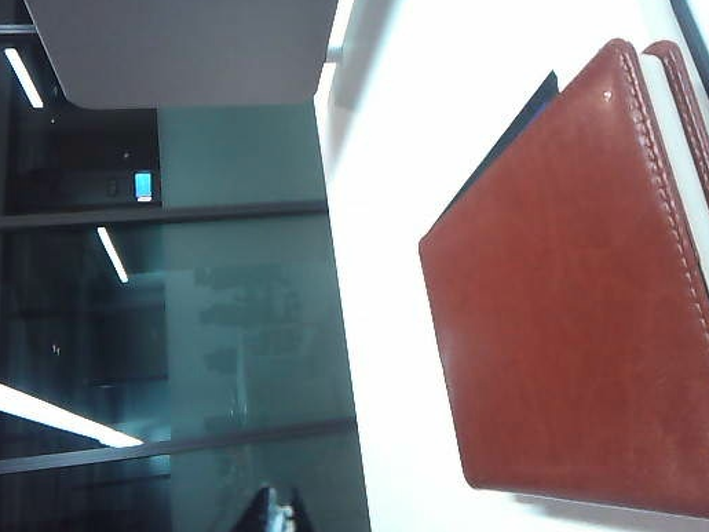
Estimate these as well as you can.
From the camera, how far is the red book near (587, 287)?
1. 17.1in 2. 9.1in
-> 2
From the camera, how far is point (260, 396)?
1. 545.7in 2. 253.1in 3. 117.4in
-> 3
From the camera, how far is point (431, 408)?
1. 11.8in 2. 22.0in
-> 2
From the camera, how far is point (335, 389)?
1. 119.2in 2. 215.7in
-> 1
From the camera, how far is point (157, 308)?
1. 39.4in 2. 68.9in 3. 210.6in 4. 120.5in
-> 4
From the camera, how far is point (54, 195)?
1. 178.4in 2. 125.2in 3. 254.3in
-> 2
